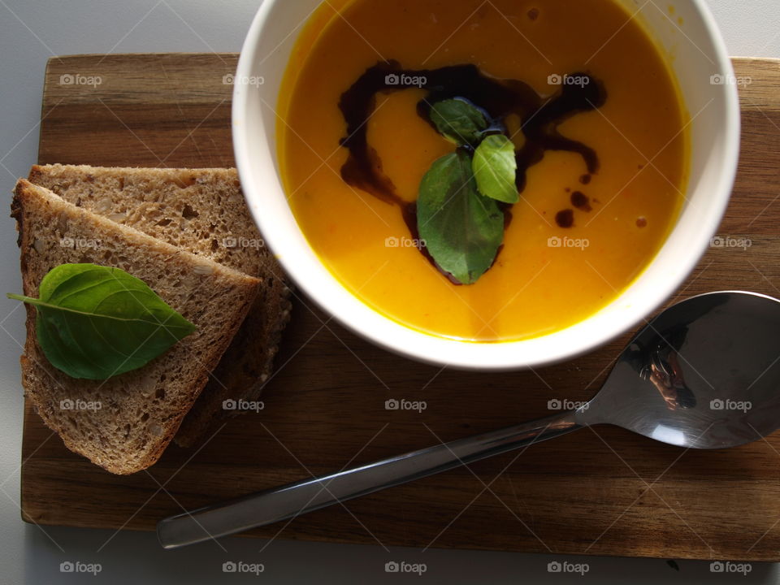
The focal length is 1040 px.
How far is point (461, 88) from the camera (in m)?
0.279
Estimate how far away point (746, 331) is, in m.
0.305
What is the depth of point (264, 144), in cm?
27.5
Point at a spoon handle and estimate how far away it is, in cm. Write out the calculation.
Position in the image: (352, 482)
Endpoints: (160, 537), (573, 420)
Size in the image = √((573 − 160)² + (537 − 420)²) = 429 px
Physical size ≈ 12.8 cm
Distance = focal length × physical size / size in the image = 1040 × 12.8 / 429 = 31.0 cm
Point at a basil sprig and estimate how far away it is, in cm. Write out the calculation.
Position in the image: (102, 321)
Endpoints: (8, 296), (192, 332)
Size in the image = √((192 − 8)² + (332 − 296)²) = 187 px
Physical size ≈ 5.5 cm
Distance = focal length × physical size / size in the image = 1040 × 5.5 / 187 = 30.6 cm
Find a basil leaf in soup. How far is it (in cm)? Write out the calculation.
Position in the image: (457, 219)
Endpoints: (443, 158), (474, 281)
Size in the image = √((474 − 443)² + (281 − 158)²) = 127 px
Physical size ≈ 3.4 cm
Distance = focal length × physical size / size in the image = 1040 × 3.4 / 127 = 27.8 cm
